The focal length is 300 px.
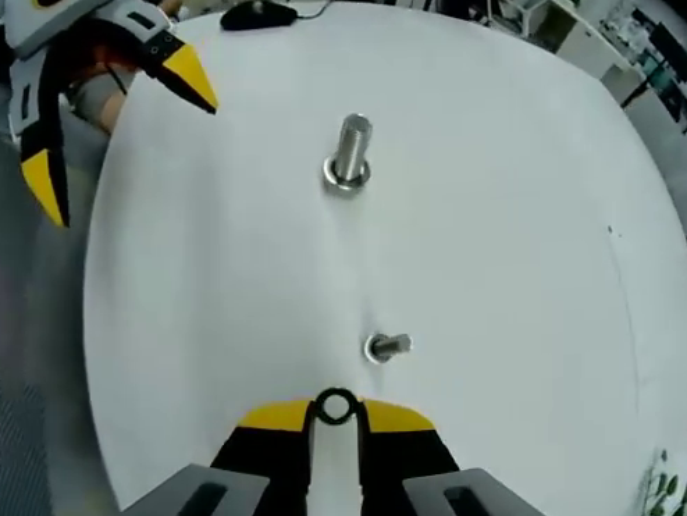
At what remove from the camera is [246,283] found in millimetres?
193

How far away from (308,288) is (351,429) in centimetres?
9.9

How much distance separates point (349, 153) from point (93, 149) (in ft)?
0.882

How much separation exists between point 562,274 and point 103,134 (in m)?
0.498

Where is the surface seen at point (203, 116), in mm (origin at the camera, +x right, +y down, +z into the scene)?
(-133, -141, 241)

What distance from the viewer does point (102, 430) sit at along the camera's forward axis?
13.7 cm

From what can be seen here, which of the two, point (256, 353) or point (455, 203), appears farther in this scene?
point (455, 203)

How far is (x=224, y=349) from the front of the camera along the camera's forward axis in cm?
17.5

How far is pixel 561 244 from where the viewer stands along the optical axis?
246 mm

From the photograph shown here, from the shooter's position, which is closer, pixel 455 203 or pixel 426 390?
pixel 426 390

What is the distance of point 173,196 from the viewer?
8.19 inches

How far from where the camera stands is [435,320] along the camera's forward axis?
0.659ft

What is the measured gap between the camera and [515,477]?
163 mm

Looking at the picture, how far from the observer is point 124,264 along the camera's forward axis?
18.4 centimetres

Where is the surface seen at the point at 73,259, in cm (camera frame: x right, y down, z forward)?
(-24.1, -0.3, 18.2)

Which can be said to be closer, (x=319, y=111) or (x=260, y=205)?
(x=260, y=205)

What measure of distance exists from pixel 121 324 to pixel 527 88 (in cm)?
59.3
